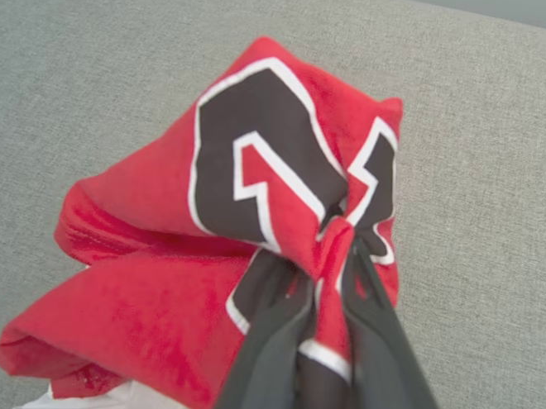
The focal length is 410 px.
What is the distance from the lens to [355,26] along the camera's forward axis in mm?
340

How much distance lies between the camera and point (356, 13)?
0.35 m

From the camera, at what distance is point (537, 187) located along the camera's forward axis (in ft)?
0.84

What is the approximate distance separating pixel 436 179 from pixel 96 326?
216mm

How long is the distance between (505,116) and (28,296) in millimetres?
339

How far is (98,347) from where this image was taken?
0.418 feet

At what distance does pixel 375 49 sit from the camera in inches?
12.68

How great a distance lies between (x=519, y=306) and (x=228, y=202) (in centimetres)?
20.6

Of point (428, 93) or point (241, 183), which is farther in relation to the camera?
point (428, 93)

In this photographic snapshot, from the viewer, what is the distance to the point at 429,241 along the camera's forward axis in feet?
0.79

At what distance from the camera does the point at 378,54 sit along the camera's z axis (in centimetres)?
31.9

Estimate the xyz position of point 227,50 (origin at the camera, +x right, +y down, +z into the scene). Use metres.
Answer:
(-0.036, -0.122, 0.325)

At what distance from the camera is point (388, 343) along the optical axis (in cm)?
6.9

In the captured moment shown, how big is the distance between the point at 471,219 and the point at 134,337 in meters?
0.21

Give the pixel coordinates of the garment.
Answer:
(211,241)

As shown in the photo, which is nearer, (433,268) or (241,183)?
(241,183)

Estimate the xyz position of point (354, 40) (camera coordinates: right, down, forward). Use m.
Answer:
(0.067, -0.135, 0.328)

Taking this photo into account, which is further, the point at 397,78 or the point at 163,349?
the point at 397,78
